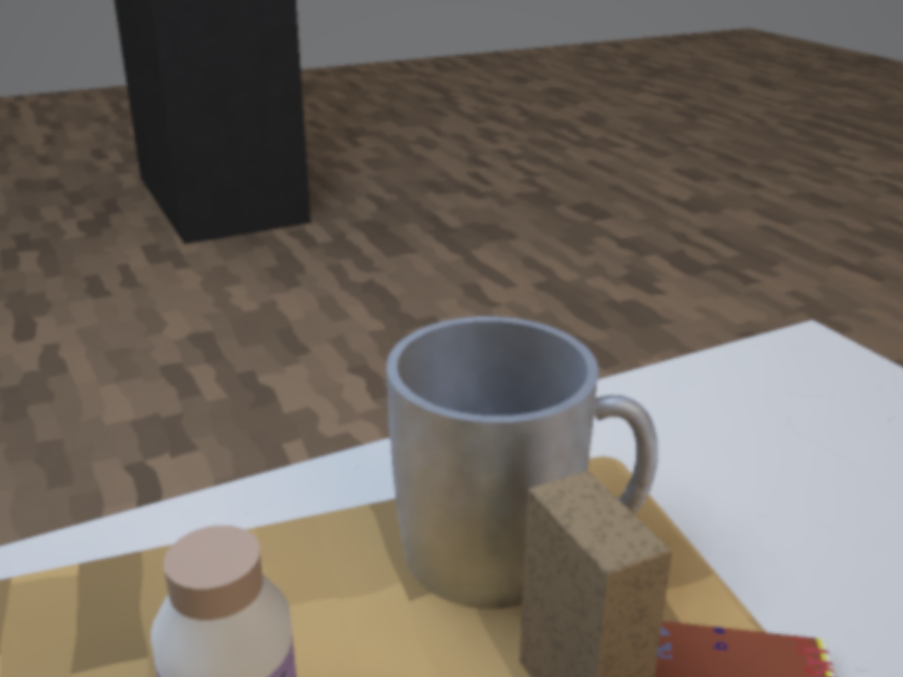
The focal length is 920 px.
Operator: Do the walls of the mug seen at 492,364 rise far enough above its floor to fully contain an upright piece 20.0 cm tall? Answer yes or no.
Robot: No.
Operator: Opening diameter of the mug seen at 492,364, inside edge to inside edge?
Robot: ~8.1 cm.
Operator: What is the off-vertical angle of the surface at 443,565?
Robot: ~6 degrees.
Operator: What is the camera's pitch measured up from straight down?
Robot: ~62 degrees.
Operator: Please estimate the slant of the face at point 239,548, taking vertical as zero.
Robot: ~90 degrees.
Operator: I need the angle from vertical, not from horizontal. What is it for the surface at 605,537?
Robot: ~90 degrees.
